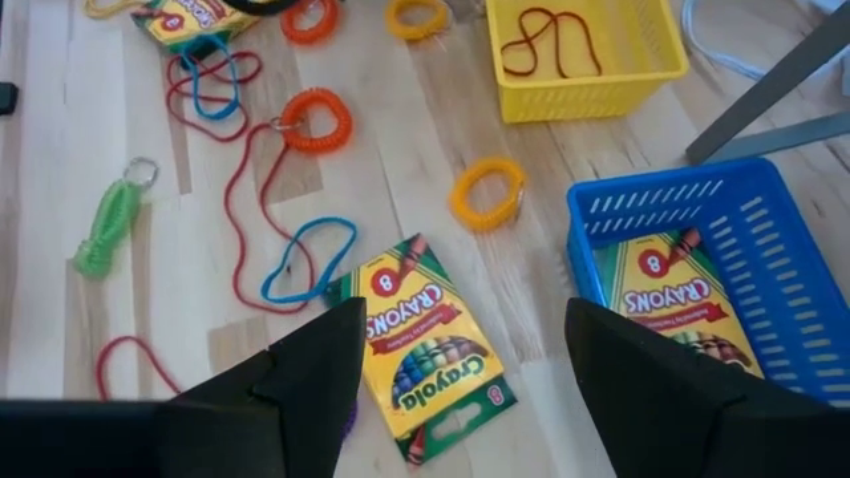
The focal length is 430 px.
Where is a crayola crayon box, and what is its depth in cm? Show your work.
Location: (432, 365)
Opposite edges: (368, 262), (466, 434)
Size in pixels = sqrt((466 - 368)**2 + (434 - 262)**2) = 198 px
Real size ~ 11.4 cm
Depth = focal length * real size / size in pixels = 430 * 11.4 / 198 = 24.8 cm
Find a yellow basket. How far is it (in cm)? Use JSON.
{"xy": [642, 57], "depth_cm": 29.8}
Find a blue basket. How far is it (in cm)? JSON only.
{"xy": [727, 198], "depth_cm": 24.4}
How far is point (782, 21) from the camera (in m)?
0.336
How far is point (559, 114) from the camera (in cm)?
29.8
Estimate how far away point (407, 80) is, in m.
0.329
